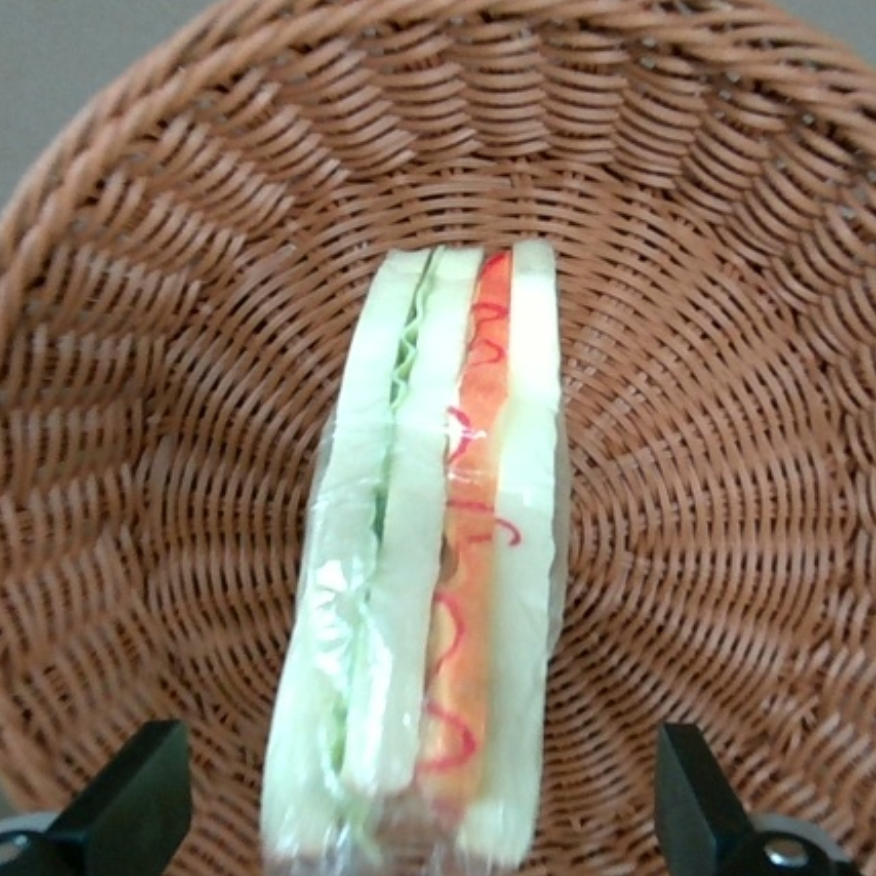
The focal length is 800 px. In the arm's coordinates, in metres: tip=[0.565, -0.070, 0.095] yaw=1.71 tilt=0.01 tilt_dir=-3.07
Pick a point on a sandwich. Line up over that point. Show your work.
Sandwich: pixel (433, 593)
Going straight down, the gripper lands at: (428, 735)
Gap right in the picture ≈ 0.002 m
Gap up in the picture ≈ 0.032 m
Picture right, in the arm's axes = (cos(yaw), sin(yaw)) = (cos(1.71), sin(1.71)) = (-0.139, 0.990)
Picture up, in the arm's axes = (-sin(yaw), cos(yaw)) = (-0.990, -0.139)
Move = gap right × picture right + gap up × picture up = 0.002 × (-0.139, 0.990) + 0.032 × (-0.990, -0.139) = (-0.032, -0.002) m
Goal = tip + move = (0.565, -0.070) + (-0.032, -0.002) = (0.533, -0.072) m
Length of the move = √((-0.032)² + (-0.002)²) = 0.032 m
Lined up before moving (within 0.02 m)? 0.032 ≥ 0.02, so no
